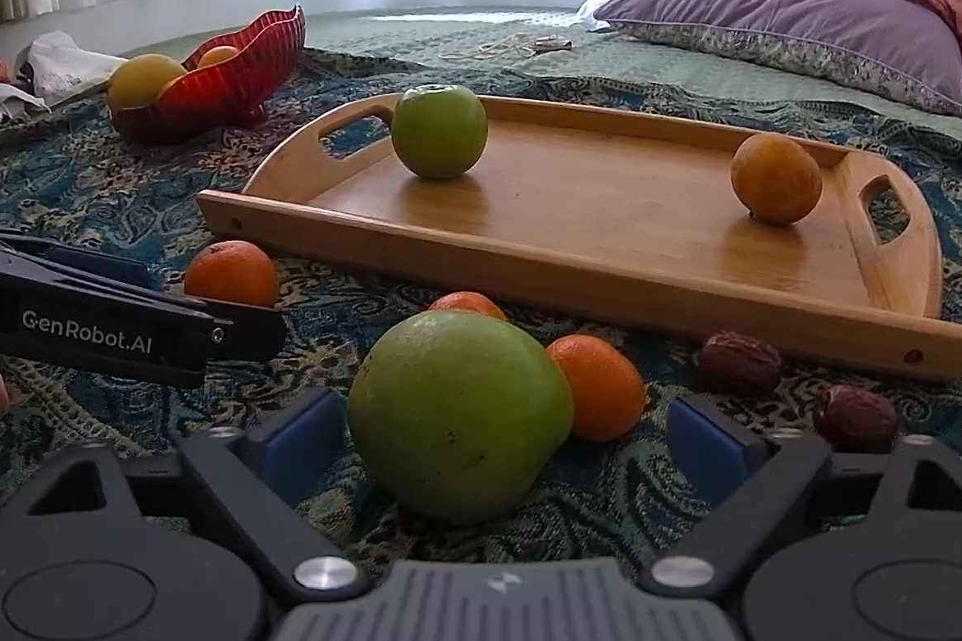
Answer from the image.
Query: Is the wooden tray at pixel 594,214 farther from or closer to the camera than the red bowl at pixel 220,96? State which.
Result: closer
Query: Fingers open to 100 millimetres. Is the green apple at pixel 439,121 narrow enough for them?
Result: Yes.
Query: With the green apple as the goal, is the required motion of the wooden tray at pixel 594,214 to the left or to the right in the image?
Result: left
